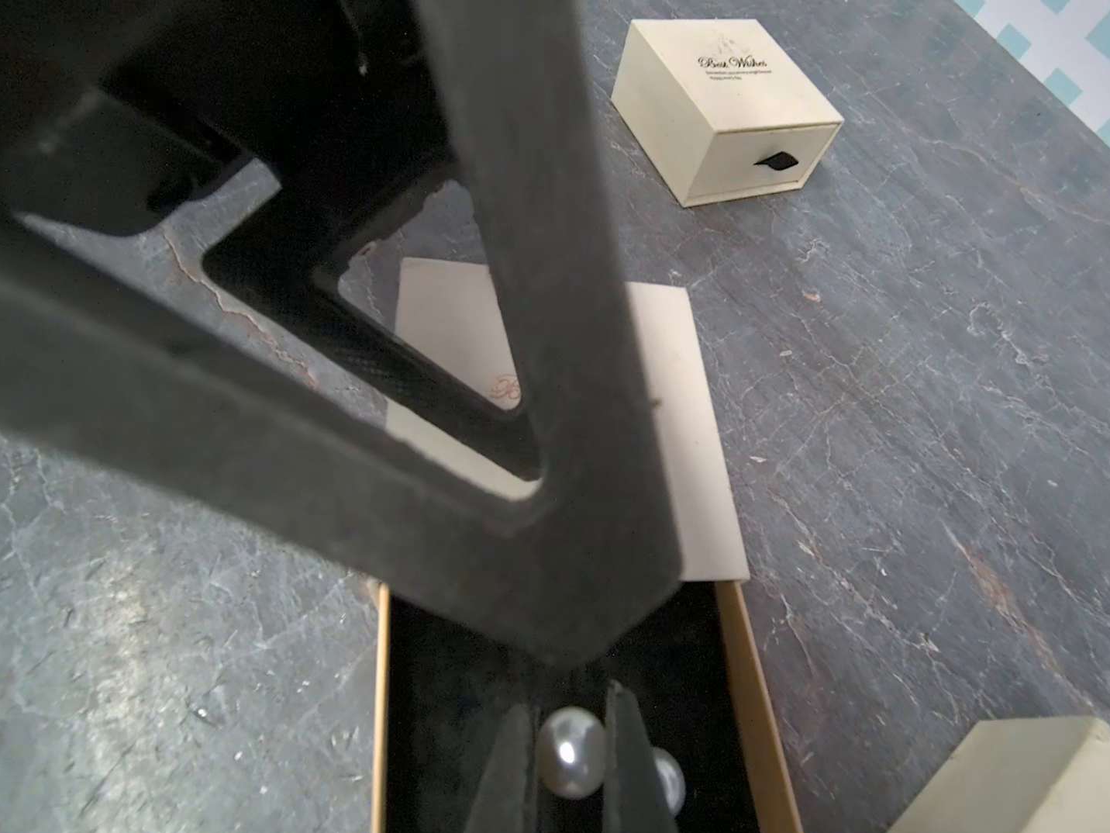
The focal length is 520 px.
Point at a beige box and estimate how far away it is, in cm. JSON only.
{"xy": [726, 114], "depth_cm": 22.4}
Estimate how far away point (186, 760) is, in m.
0.12
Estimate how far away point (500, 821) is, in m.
0.07
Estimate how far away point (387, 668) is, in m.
0.11
